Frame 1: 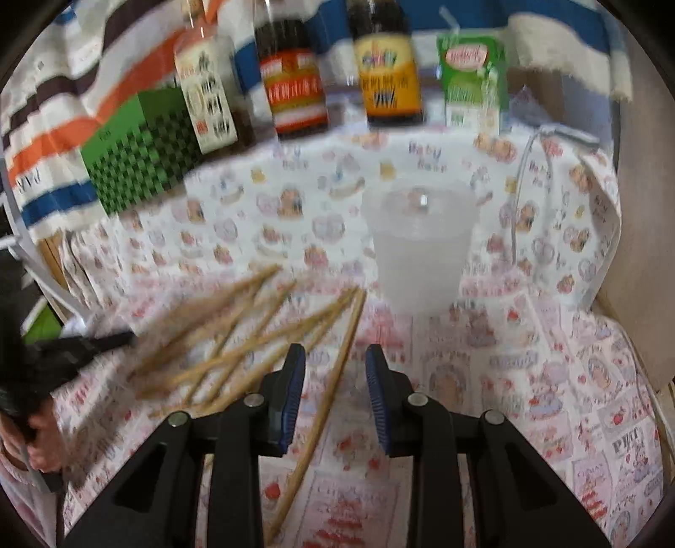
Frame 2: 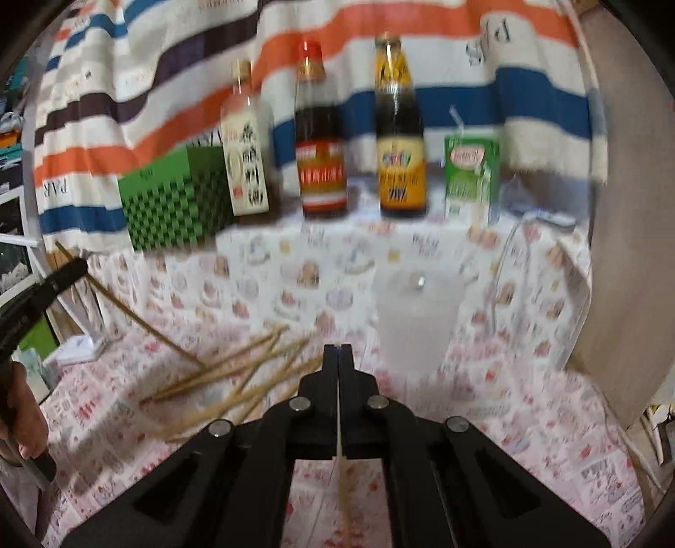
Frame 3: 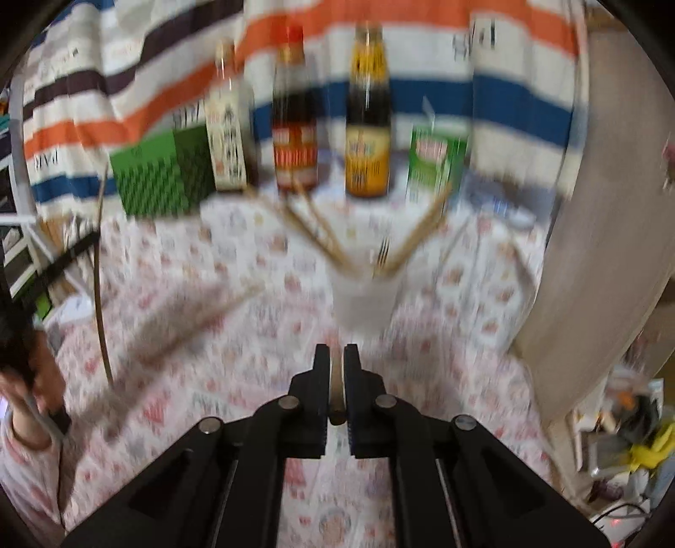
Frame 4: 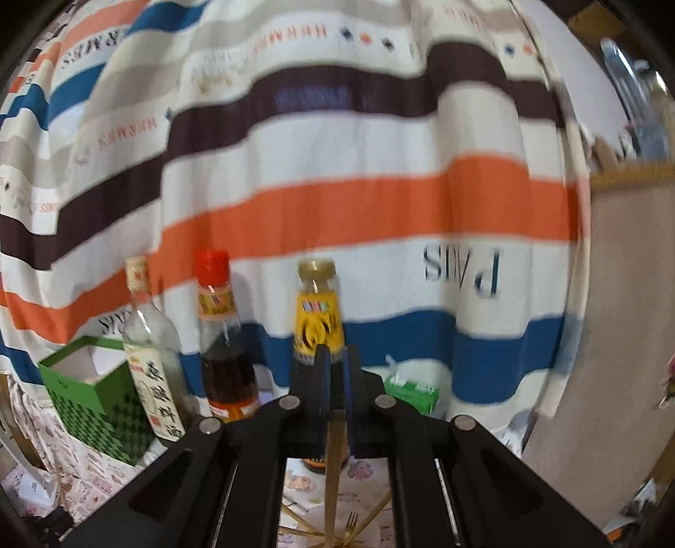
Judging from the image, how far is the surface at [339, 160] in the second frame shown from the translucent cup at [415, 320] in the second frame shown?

Around 21.1cm

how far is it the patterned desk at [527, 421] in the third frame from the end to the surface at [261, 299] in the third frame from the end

Around 36.2cm

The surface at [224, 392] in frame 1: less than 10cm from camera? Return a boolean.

False

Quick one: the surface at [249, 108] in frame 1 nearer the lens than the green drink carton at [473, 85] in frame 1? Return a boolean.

False

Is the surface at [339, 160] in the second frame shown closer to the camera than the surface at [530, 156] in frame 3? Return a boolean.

False

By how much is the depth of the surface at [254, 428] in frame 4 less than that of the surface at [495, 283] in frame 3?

28.2cm

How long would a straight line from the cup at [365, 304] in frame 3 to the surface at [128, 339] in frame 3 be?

Around 37.4cm

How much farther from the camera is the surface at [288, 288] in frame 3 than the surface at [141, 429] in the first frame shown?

25.9cm

